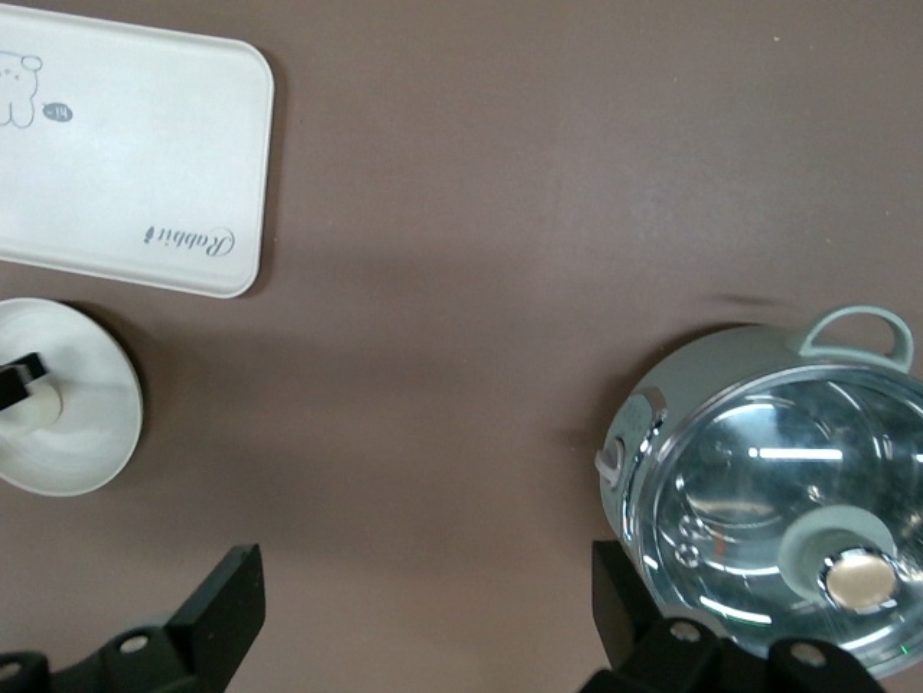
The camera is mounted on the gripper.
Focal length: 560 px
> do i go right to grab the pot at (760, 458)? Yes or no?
yes
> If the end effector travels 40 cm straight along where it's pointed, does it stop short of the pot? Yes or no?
no
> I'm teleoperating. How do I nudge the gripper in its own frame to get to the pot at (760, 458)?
right by 25.6 cm / down by 6.3 cm / forward by 28.3 cm
